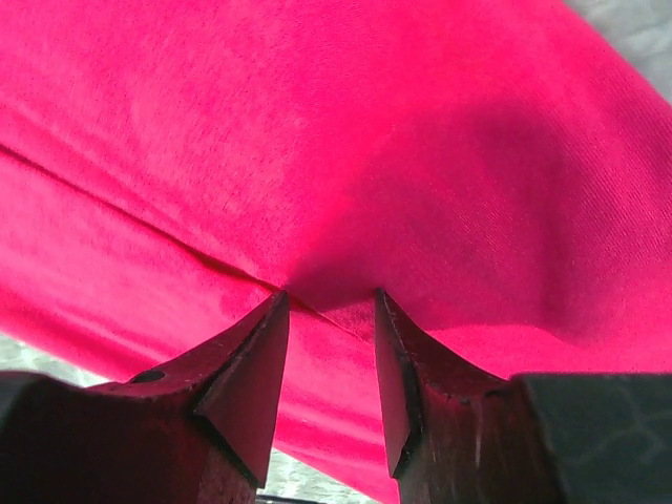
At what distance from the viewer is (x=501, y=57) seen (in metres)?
0.094

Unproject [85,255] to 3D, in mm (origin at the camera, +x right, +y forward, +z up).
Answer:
(-104, 164, -2)

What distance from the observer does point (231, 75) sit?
4.35 inches

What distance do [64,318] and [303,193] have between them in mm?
145

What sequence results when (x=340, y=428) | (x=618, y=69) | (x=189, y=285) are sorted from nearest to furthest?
(x=618, y=69) < (x=189, y=285) < (x=340, y=428)

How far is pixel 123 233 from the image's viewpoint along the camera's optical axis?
15.4 centimetres

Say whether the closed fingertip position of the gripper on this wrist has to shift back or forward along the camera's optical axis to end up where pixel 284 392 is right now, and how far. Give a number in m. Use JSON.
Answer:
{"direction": "forward", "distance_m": 0.041}

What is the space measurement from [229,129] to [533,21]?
82 mm

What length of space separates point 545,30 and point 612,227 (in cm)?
5.5

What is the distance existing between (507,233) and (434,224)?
0.021 meters

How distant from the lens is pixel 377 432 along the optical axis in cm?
19.9

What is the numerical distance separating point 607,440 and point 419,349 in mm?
62

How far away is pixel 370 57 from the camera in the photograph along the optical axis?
100 mm

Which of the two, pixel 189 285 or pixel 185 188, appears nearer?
pixel 185 188

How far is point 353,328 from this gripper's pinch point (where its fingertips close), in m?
0.017

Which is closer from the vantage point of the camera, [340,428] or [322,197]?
[322,197]

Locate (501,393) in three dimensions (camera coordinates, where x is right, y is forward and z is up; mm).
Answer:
(14, 37, -13)

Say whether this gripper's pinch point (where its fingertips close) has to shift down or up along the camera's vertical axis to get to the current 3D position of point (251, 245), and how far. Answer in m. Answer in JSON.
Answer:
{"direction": "up", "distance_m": 0.020}

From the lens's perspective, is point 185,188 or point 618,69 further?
point 185,188

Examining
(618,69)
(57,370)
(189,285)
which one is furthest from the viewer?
(57,370)

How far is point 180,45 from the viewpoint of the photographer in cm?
10.8

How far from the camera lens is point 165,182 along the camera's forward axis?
0.132 meters

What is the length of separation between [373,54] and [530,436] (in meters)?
0.093

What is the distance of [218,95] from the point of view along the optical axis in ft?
0.375

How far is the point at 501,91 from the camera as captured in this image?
99 mm

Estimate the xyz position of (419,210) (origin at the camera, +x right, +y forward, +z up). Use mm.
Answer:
(22, 123, 12)

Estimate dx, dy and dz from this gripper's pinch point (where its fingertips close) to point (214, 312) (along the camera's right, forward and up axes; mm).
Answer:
(-47, 16, -7)
